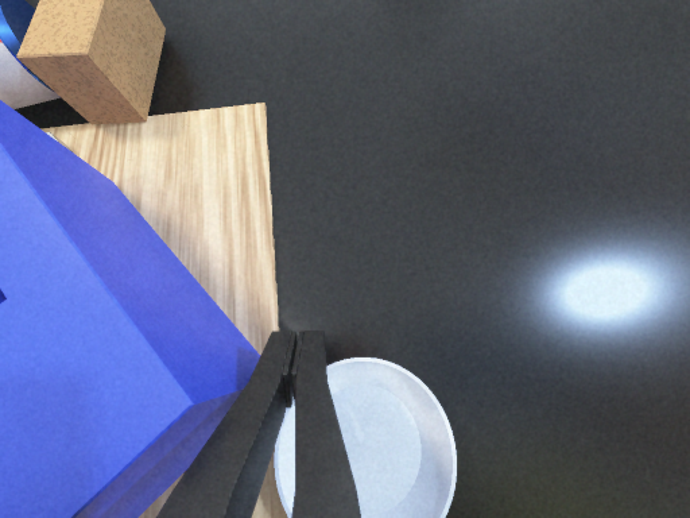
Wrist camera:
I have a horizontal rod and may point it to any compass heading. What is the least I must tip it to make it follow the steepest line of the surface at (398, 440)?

0 degrees

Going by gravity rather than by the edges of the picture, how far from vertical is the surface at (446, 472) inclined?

41 degrees

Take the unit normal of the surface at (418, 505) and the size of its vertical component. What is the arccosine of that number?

38 degrees

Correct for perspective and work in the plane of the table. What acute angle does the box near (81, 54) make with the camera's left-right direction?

88 degrees

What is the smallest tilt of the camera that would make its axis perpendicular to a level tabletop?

18 degrees

